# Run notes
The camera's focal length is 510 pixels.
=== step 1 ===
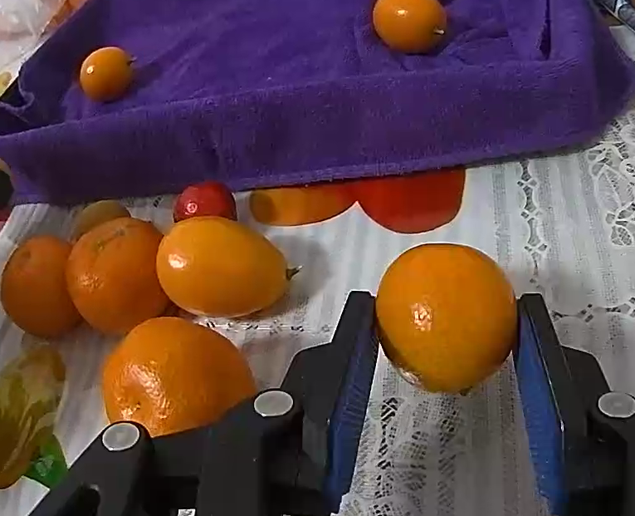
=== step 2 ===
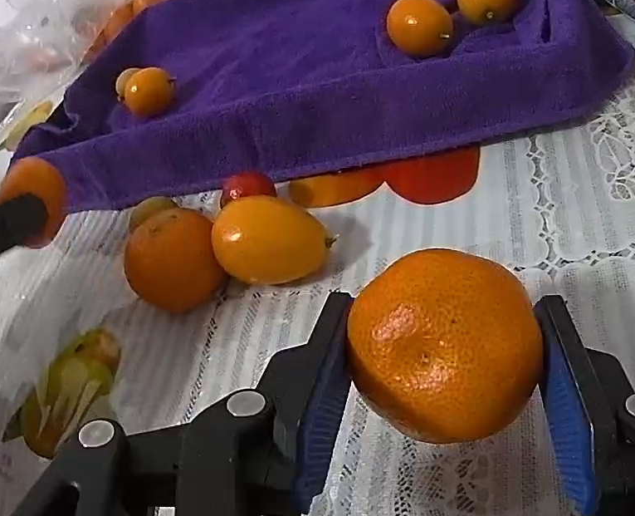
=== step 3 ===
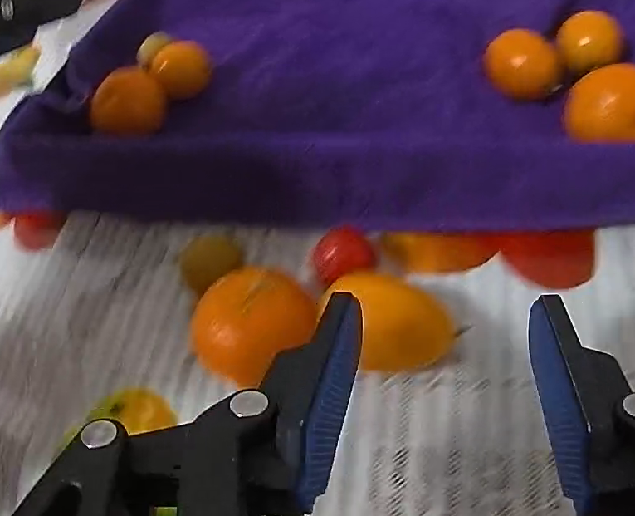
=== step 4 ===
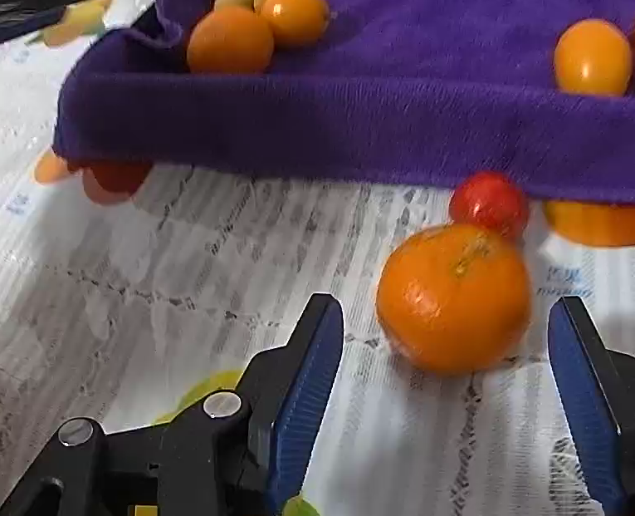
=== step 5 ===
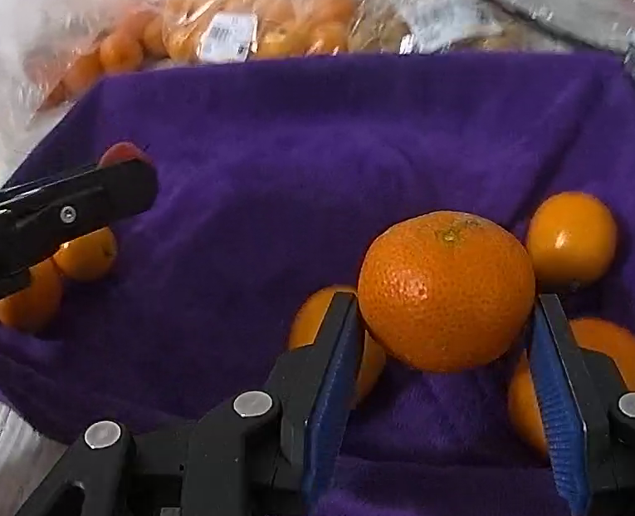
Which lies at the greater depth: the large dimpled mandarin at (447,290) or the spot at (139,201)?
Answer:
spot at (139,201)
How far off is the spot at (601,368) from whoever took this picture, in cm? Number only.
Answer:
8.4
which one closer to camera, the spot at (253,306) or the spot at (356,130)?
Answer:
spot at (253,306)
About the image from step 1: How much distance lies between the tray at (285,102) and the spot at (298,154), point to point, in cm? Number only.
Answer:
2.1
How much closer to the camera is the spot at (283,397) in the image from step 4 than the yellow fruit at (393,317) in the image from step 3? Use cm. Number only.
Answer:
6.2
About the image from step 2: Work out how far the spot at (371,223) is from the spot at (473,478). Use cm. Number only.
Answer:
10.3
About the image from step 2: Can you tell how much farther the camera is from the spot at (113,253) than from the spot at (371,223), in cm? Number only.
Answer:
5.5
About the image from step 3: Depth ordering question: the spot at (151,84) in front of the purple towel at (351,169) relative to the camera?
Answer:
no
